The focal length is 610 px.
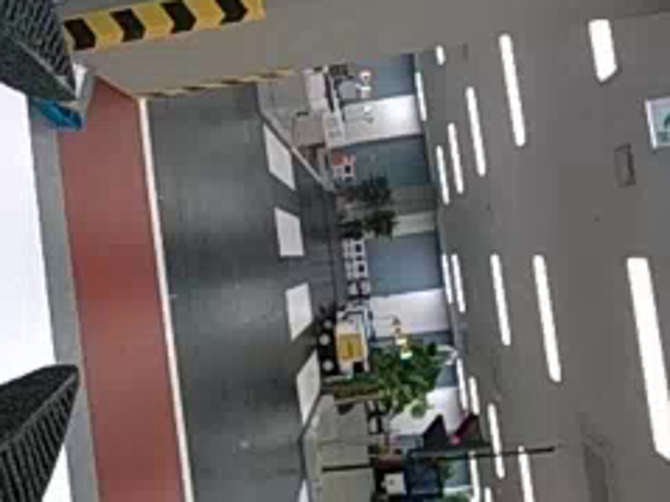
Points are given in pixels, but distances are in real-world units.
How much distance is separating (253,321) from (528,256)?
3291mm

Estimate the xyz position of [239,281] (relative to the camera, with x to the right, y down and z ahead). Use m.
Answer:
(-0.743, 0.236, 4.708)

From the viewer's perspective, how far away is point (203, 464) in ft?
10.840

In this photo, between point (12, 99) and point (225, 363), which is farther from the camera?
point (225, 363)

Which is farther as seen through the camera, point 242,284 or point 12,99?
point 242,284

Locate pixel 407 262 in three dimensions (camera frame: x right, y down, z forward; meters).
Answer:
(1.435, 0.213, 12.229)

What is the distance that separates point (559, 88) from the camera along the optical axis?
16.317ft

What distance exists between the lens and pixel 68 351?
6.723ft

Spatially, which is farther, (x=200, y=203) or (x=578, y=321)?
(x=578, y=321)

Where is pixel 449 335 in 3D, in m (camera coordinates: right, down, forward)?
(2.247, 1.646, 12.161)

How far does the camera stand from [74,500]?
196.2cm

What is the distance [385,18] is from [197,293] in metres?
2.002

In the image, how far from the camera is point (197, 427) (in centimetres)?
331.0

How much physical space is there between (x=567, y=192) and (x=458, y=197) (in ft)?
18.182

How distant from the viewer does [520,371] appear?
26.194 feet

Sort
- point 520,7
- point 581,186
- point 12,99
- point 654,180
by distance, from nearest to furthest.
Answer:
point 12,99 → point 520,7 → point 654,180 → point 581,186

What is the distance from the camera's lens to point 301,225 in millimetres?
8941

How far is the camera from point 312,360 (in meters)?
8.163

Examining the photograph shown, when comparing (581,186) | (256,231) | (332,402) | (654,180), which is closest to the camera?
(654,180)

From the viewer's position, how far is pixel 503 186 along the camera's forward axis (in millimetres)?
7518

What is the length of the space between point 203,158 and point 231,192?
74.1 centimetres

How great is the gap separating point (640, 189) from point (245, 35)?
2658 mm

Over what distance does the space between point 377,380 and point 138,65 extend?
695.2cm
